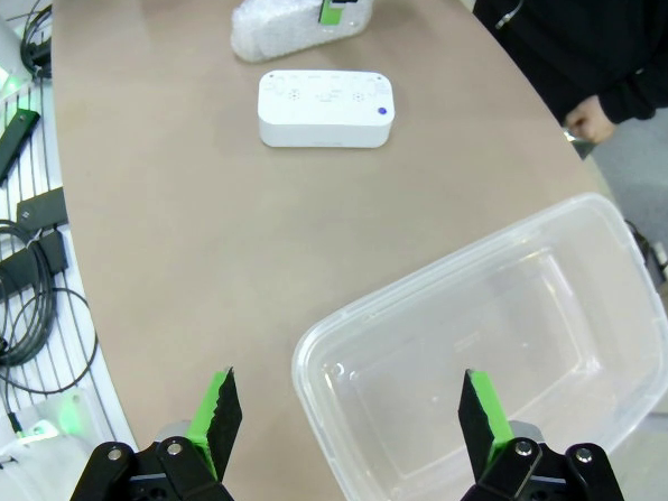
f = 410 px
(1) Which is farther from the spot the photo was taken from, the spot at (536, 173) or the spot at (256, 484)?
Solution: The spot at (536, 173) sits farther back.
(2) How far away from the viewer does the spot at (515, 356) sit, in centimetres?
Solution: Close to 37.7 centimeters.
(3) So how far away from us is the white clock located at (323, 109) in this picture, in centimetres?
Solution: It's roughly 38.4 centimeters from the lens.
